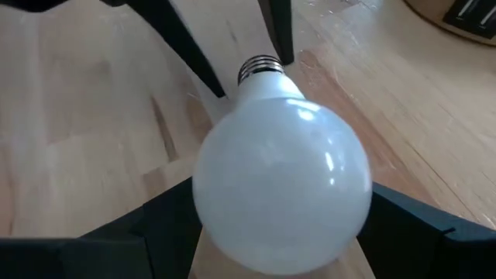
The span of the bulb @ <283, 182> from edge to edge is 4.9 centimetres.
